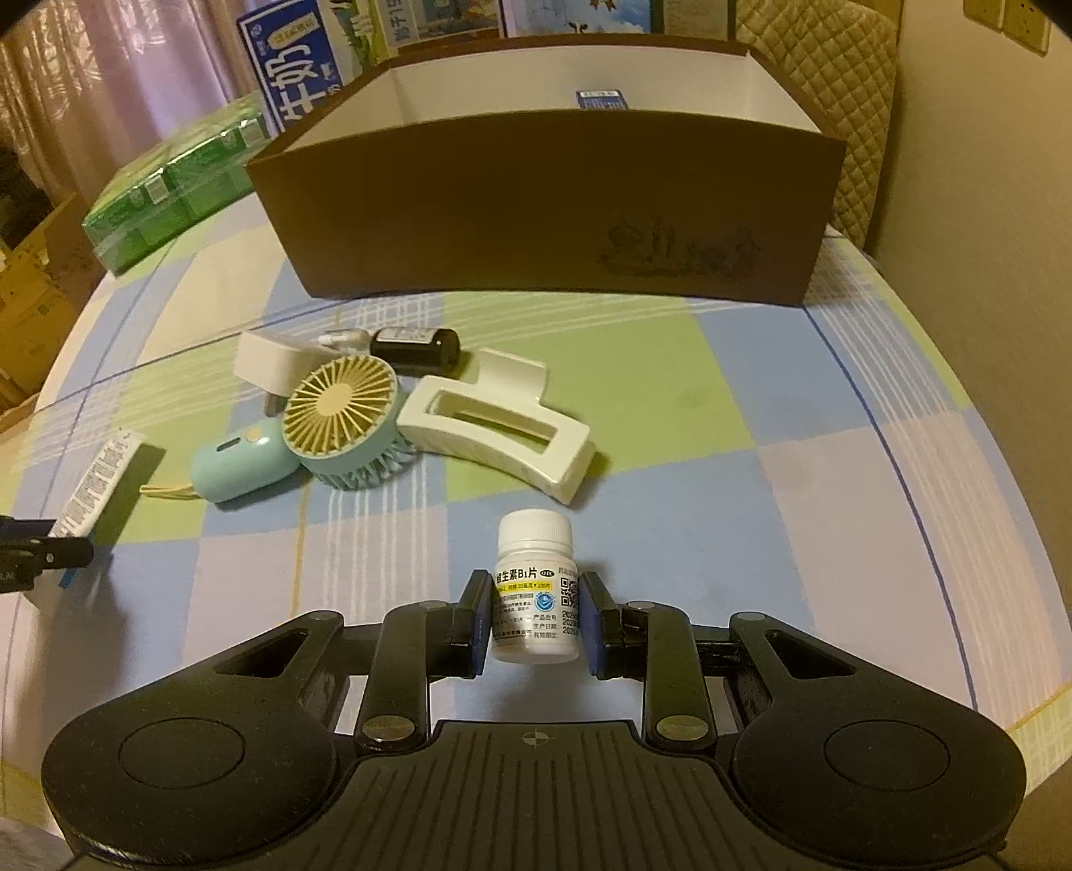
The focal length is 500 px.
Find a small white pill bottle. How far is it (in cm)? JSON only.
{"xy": [534, 612], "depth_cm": 12.9}
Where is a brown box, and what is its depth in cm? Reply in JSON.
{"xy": [459, 165], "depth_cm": 22.9}
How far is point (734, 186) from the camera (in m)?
0.213
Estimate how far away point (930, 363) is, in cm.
23.8
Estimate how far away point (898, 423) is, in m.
0.220
